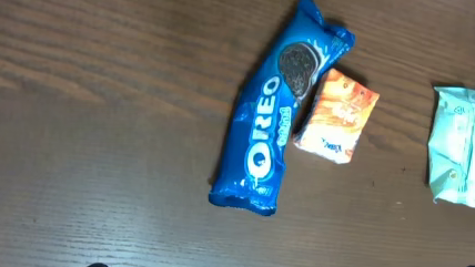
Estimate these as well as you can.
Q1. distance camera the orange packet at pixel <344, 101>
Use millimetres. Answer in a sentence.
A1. In this image, the depth of the orange packet at pixel <344, 101> is roughly 314 mm.

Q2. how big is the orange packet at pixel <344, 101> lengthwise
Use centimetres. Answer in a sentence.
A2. Measured end to end, the orange packet at pixel <344, 101> is approximately 7.1 cm.

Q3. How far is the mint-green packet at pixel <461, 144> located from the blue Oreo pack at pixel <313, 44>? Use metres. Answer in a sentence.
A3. The blue Oreo pack at pixel <313, 44> lies at a distance from the mint-green packet at pixel <461, 144> of about 0.183 m.

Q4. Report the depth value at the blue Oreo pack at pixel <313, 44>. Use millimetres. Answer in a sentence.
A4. From the lens, the blue Oreo pack at pixel <313, 44> is about 302 mm away.

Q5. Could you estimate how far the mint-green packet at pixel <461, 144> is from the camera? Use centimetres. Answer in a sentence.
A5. In this image, the depth of the mint-green packet at pixel <461, 144> is roughly 36.1 cm.

